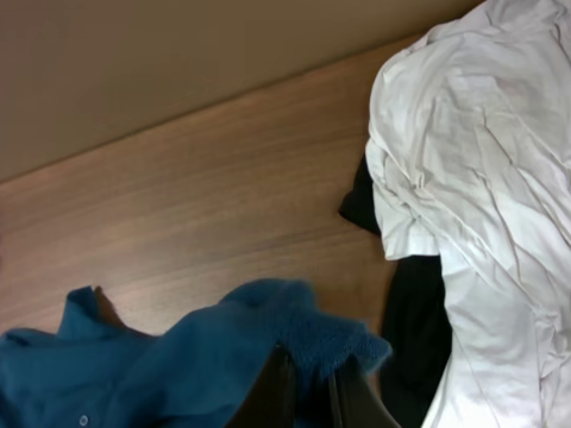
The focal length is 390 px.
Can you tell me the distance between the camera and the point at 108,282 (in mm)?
556

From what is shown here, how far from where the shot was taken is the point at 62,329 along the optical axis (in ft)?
1.767

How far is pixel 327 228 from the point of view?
467 millimetres

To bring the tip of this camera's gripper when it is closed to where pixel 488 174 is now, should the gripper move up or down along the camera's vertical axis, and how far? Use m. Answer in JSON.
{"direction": "up", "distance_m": 0.078}

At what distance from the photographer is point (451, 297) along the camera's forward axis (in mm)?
383

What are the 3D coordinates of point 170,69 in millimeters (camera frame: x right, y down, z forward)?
(-143, -182, 497)

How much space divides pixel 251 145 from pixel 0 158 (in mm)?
398

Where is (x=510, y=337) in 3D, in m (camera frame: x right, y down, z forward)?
(0.220, 0.120, 0.357)

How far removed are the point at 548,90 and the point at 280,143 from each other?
326mm

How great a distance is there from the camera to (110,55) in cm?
45.7

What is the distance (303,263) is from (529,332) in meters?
0.248

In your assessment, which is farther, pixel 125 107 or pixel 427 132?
pixel 125 107

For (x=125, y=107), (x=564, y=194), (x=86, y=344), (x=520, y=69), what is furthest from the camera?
(x=125, y=107)

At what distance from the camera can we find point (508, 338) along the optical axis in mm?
358

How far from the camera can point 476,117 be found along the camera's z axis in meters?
0.428

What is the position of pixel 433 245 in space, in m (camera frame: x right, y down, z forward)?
(0.158, 0.034, 0.400)

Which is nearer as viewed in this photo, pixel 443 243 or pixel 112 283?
pixel 443 243

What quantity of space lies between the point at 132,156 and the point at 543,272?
0.563 meters

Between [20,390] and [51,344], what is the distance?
6.0 centimetres

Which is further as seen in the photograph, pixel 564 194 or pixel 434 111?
pixel 434 111

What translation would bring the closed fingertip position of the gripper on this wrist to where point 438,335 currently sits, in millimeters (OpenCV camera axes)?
(150, 91, 291)

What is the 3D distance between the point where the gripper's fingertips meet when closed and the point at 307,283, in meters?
0.366

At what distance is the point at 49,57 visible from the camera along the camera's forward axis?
0.446 metres

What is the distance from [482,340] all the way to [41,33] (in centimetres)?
54.5

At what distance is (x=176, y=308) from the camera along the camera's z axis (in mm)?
508

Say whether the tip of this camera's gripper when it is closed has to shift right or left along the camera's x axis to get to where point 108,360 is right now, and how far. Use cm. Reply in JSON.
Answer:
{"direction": "left", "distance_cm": 22.5}

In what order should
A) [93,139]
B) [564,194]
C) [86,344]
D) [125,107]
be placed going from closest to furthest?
[564,194]
[86,344]
[125,107]
[93,139]
